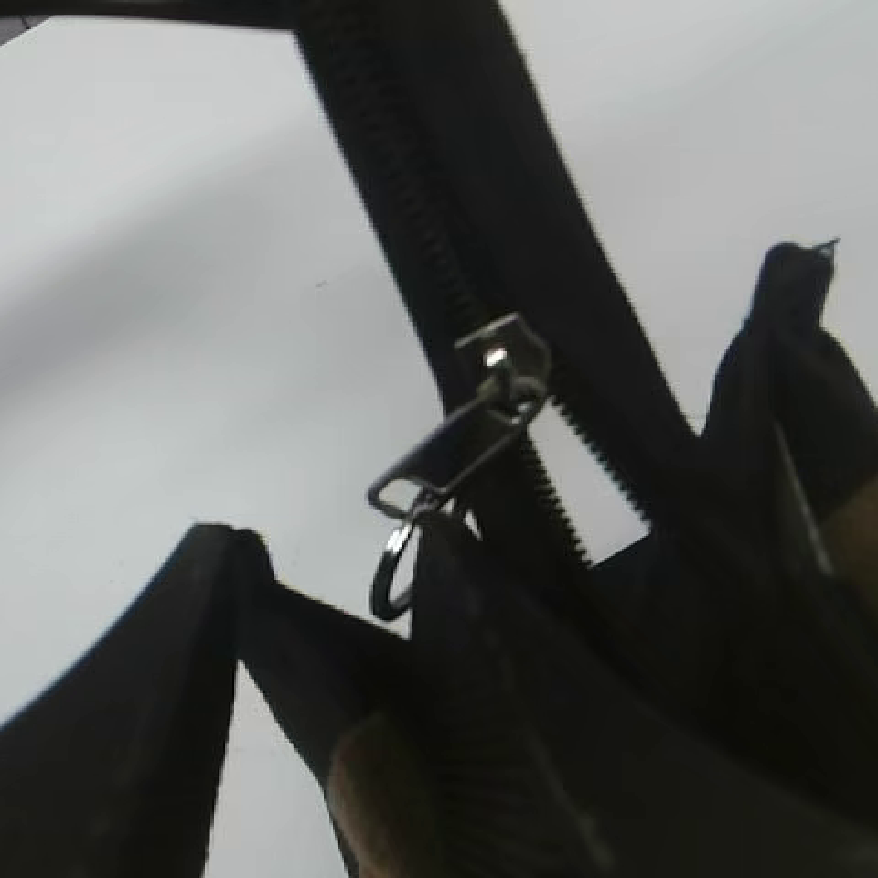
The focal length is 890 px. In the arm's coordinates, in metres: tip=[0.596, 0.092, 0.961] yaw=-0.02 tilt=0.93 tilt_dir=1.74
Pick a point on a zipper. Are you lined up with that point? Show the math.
Zipper: pixel (476, 218)
Going straight down, the gripper lands at: (466, 753)
Gap right in the picture ~ 0.026 m
Gap up in the picture ~ 0.035 m
Picture right, in the arm's axes = (cos(yaw), sin(yaw)) = (cos(-0.02), sin(-0.02)) = (1.000, -0.020)
Picture up, in the arm's axes = (-sin(yaw), cos(yaw)) = (0.020, 1.000)
Move = gap right * picture right + gap up * picture up = 0.026 * (1.000, -0.020) + 0.035 * (0.020, 1.000) = (0.027, 0.034) m
New position = tip + move = (0.596, 0.092) + (0.027, 0.034) = (0.623, 0.126) m
Distance to move = sqrt(0.027**2 + 0.034**2) = 0.043 m
Lined up (within 0.02 m)? 0.043 >= 0.02, so no
